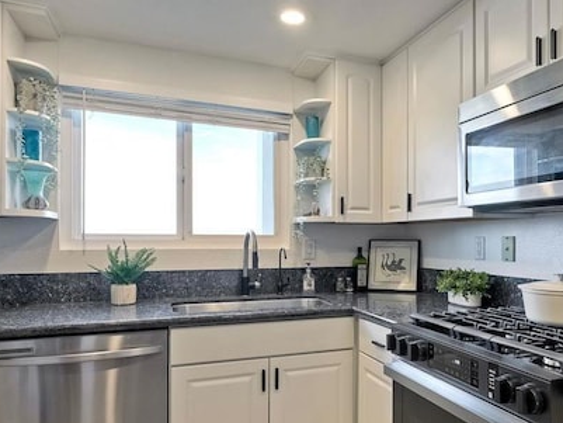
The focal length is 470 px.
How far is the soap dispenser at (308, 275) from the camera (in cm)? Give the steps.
Edges: (308, 262), (308, 293)
Real size ≈ 18.3 cm
Size in the image = 293 − 262 = 31 px
Distance = focal length × real size / size in the image = 470 × 18.3 / 31 = 277.5 cm
